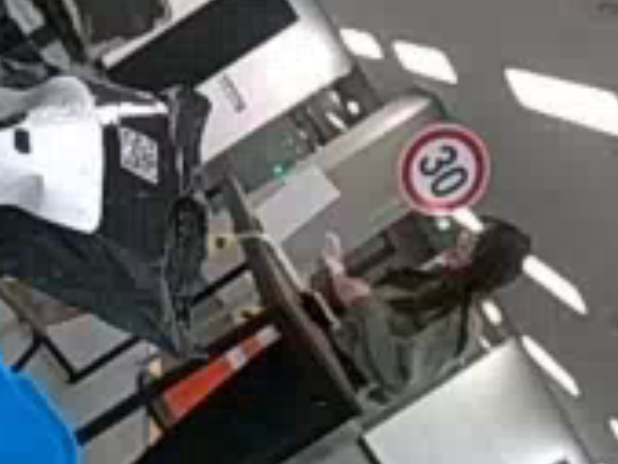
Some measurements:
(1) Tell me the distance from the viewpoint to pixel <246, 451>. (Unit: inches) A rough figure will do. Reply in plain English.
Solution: The distance from the camera to pixel <246, 451> is 80 inches.
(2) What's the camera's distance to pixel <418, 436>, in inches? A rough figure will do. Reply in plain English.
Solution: Pixel <418, 436> sits 323 inches from the camera.
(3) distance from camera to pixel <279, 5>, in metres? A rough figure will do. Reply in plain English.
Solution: The distance between the lens and pixel <279, 5> is 7.43 metres.
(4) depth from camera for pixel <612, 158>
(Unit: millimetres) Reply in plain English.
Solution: From where the picture was taken, pixel <612, 158> is about 4358 millimetres away.
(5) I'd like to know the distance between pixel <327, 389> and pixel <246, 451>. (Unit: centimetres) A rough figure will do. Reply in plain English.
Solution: A string stretched from pixel <327, 389> to pixel <246, 451> would measure 28 centimetres.
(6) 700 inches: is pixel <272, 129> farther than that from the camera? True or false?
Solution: false
